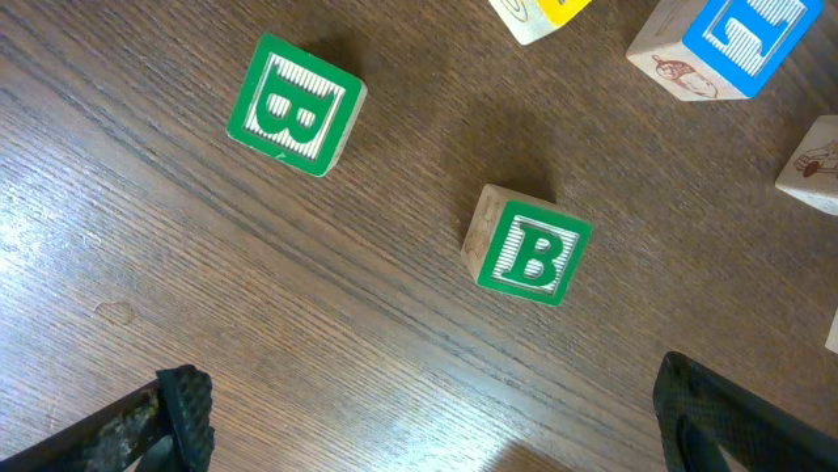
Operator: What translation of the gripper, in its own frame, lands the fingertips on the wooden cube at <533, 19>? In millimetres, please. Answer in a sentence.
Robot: The hand-frame displacement from the fingertips to the wooden cube at <533, 19> is 34 mm to the right, 75 mm up and 71 mm forward.
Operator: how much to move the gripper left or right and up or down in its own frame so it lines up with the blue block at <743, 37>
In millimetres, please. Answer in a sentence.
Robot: In the end effector's frame, pointing the fingers straight at the blue block at <743, 37> calls for a shift of 94 mm to the right and 70 mm up.
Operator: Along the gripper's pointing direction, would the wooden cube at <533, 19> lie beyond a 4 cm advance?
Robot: yes
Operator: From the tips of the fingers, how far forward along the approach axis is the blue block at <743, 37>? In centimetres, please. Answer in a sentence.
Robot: Ignoring sideways offset, the blue block at <743, 37> is ahead of the fingertips along the gripper's pointing direction by 6.4 cm.
